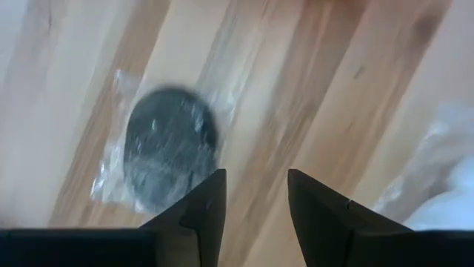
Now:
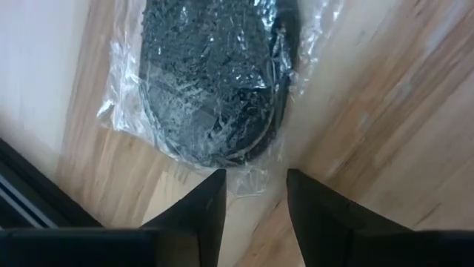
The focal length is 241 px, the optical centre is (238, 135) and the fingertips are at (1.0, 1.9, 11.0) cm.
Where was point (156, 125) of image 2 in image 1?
[135, 193]
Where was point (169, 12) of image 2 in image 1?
[145, 125]
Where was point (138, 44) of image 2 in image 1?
[123, 141]
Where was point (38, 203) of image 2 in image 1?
out of view
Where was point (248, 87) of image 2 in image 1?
[191, 162]
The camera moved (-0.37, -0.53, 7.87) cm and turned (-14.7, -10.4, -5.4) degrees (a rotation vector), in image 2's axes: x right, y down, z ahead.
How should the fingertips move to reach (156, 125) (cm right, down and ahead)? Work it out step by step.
In image 1: (135, 193)
Lens distortion: small
With the camera's turn undone = (135, 193) rotated by (14.7, 10.4, 5.4) degrees = (184, 121)
Disparity in x = 184 - 156 = 28 px
Pixels from centre = 184 - 238 = -54 px
Depth = (focal length * move right - pixels from centre * move ahead) / disparity = (241 * (-0.37) - (-54) * 7.87) / 28 = (-89.17 - (-424.98)) / 28 = 335.81 / 28 = 12.0 cm
Right of the camera = (x - centre x) * depth / focal length = (156 - 238) * 12.0 / 241 = -4.1 cm
Down from the camera = (y - centre y) * depth / focal length = (125 - 135) * 12.0 / 241 = -0.5 cm
Offset = (right, down, depth) - fingertips = (-4.1, -0.5, 12.0) - (1.0, 1.9, 11.0) = (-5.1, -2.4, 1.0) cm
Between the fingers? no
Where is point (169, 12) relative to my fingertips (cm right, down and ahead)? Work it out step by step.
In image 1: (145, 125)
Lens distortion: small
With the camera's turn undone = (145, 125) rotated by (14.7, 10.4, 5.4) degrees = (194, 56)
Disparity in y = 56 - 12 = 44 px
Pixels from centre = 56 - 135 = -79 px
Depth = (focal length * move down - pixels from centre * move ahead) / disparity = (241 * (-0.53) - (-79) * 7.87) / 44 = (-127.73 - (-621.73)) / 44 = 494 / 44 = 11.2 cm
Right of the camera = (x - centre x) * depth / focal length = (169 - 238) * 11.2 / 241 = -3.2 cm
Down from the camera = (y - centre y) * depth / focal length = (12 - 135) * 11.2 / 241 = -5.7 cm
Offset = (right, down, depth) - fingertips = (-3.2, -5.7, 11.2) - (1.0, 1.9, 11.0) = (-4.2, -7.6, 0.2) cm
Between the fingers? no
